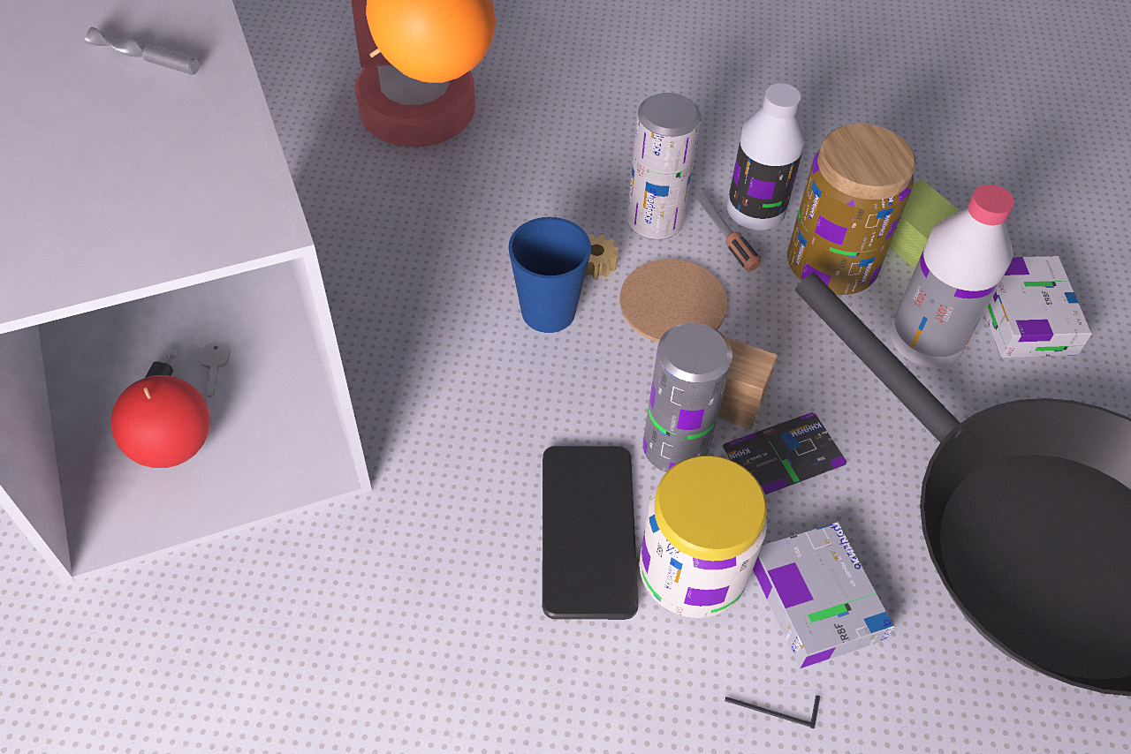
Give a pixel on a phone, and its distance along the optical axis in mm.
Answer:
(588, 533), 831 mm

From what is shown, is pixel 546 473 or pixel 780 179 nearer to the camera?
pixel 546 473

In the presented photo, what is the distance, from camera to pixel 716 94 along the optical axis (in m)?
1.139

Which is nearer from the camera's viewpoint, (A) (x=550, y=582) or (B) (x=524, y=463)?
(A) (x=550, y=582)

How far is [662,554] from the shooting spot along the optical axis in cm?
74.8

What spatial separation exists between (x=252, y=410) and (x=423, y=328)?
6.30 inches

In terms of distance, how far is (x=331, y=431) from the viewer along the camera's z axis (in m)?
0.879

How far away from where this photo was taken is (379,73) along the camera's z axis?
1.058 metres

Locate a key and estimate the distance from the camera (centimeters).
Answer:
[214, 362], 91.1 centimeters

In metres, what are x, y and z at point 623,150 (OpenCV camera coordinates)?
(0.057, -0.223, 1.087)

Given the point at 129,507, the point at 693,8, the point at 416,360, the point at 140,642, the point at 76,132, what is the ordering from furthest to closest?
the point at 693,8 → the point at 416,360 → the point at 129,507 → the point at 140,642 → the point at 76,132

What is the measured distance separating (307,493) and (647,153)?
397 millimetres

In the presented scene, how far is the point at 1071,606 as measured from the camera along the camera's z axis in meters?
0.811

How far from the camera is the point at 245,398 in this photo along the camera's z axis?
35.25 inches

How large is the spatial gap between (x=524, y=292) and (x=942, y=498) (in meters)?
0.368

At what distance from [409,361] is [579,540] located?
0.222m

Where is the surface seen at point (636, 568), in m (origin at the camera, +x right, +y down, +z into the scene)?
(0.053, 0.142, 0.817)

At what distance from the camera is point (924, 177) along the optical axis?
3.528 ft

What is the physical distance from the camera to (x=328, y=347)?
0.703 meters
